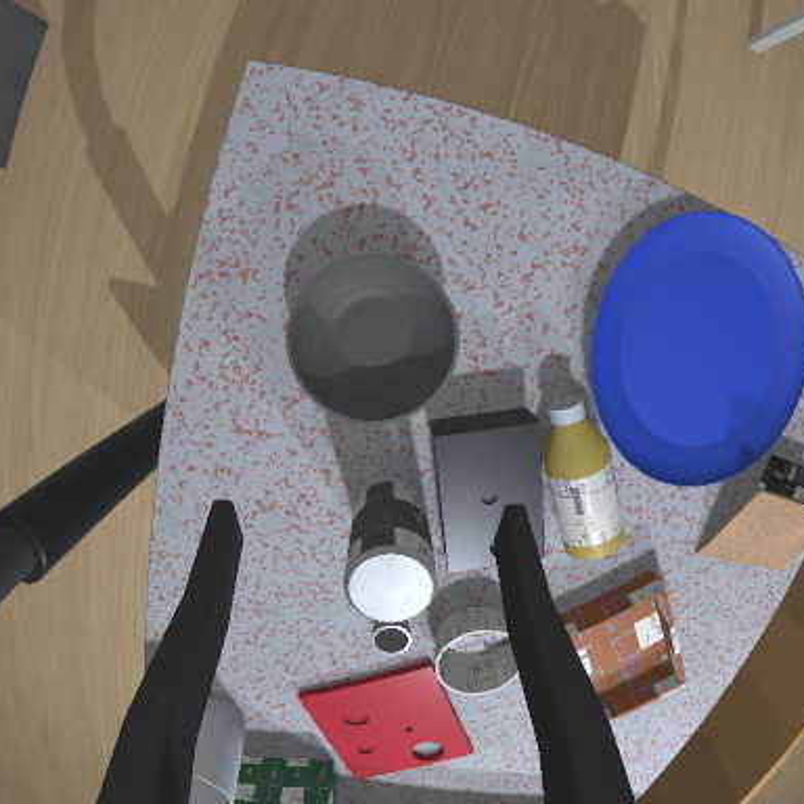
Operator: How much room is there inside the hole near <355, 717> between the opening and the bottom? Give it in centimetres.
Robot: 0.5
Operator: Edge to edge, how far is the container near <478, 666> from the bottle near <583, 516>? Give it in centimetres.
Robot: 9.2
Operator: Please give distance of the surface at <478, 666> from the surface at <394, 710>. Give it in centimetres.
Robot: 10.9
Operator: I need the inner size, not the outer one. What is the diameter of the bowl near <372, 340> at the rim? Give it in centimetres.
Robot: 12.1
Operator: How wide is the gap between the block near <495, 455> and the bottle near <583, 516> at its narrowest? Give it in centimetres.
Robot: 0.6
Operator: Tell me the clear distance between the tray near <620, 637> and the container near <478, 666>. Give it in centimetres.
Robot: 3.5
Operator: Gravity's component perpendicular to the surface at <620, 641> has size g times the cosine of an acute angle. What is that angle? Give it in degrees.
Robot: 0
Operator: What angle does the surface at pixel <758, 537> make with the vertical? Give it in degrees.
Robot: 64
